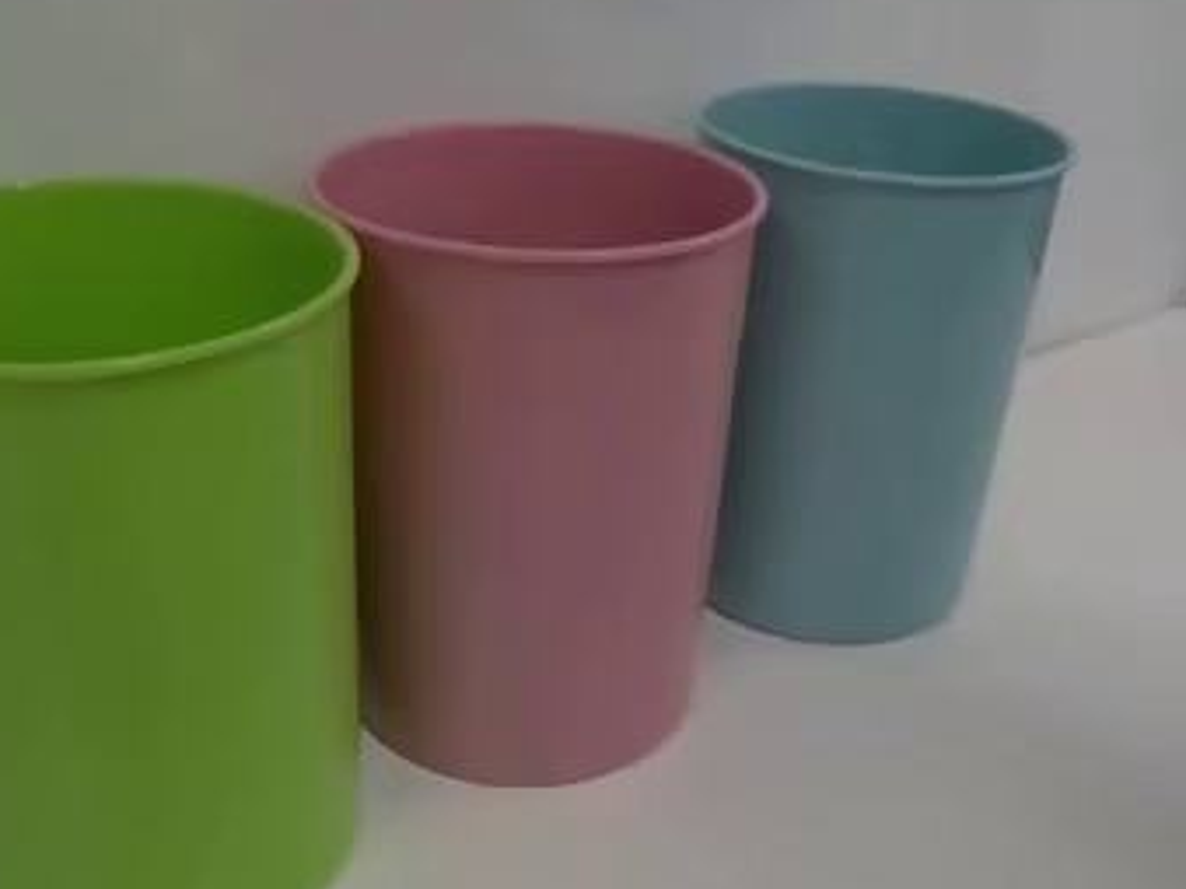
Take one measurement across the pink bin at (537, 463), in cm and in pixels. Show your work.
Real size ≈ 26.9 cm
Edge pixels: (538, 124), (538, 785)
Size in the image = 785 − 124 = 661 px
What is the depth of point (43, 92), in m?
0.46
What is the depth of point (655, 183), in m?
0.56
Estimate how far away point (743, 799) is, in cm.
55.6
